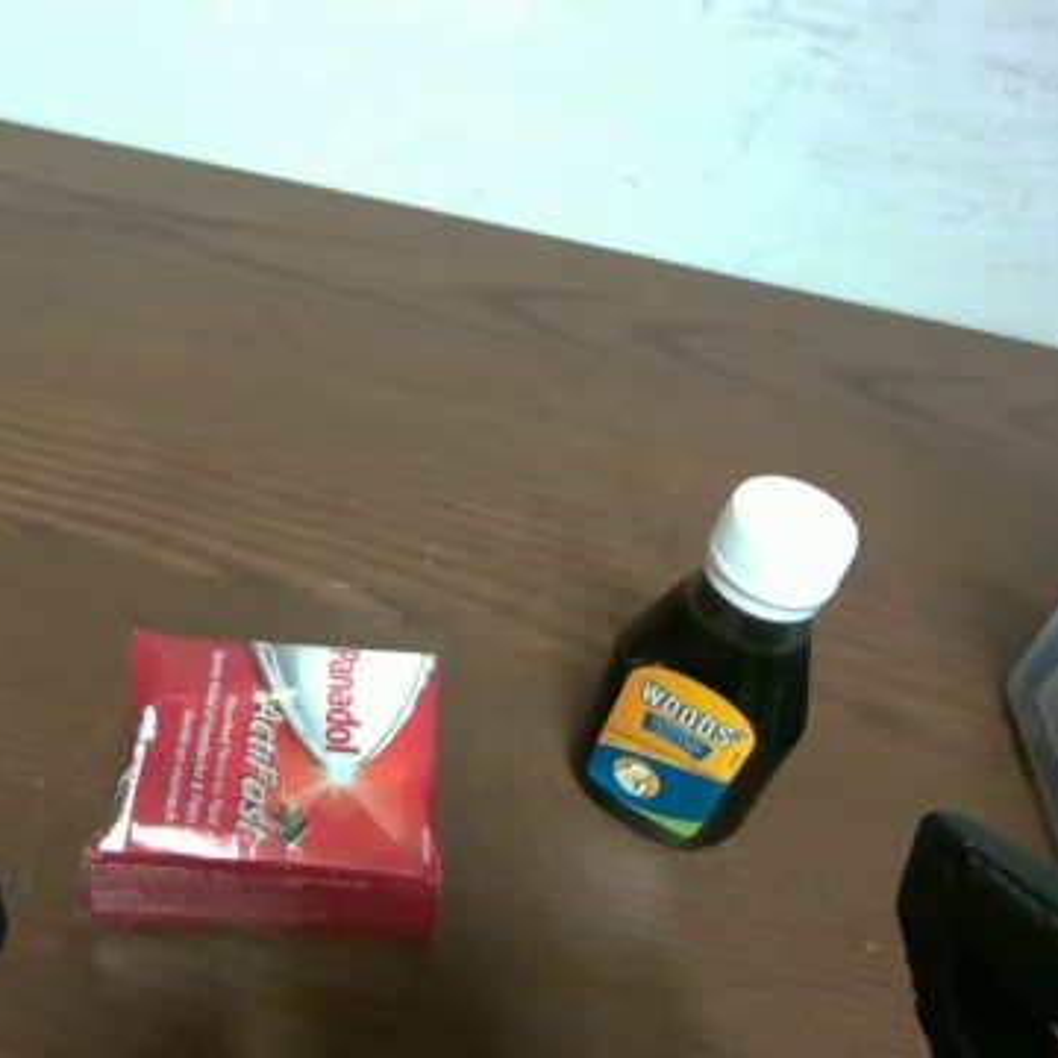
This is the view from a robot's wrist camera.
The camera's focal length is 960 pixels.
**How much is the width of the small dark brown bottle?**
about 0.046 metres

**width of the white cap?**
about 0.029 metres

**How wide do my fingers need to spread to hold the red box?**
about 0.076 metres

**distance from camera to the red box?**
about 0.233 metres

